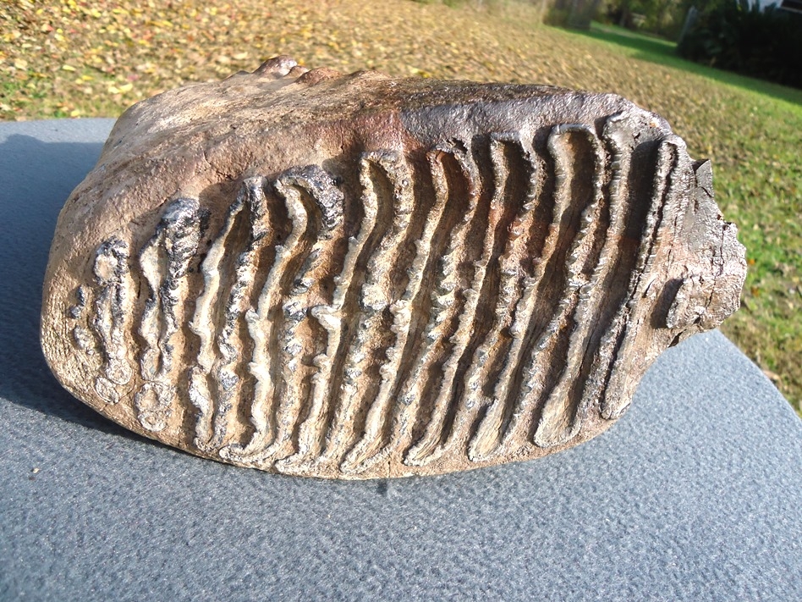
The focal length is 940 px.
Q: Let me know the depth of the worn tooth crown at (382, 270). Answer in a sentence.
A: Looking through the camera, the worn tooth crown at (382, 270) is about 302 mm away.
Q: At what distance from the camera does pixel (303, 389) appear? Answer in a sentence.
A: The camera's distance to pixel (303, 389) comes out to 322 mm.
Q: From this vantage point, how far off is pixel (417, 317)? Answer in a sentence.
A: The picture puts pixel (417, 317) at a depth of 315 mm.
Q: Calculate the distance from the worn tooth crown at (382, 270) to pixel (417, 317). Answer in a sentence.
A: The 3D distance between the worn tooth crown at (382, 270) and pixel (417, 317) comes to 23 mm.
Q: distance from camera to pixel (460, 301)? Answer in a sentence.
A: From where the picture was taken, pixel (460, 301) is about 311 mm away.
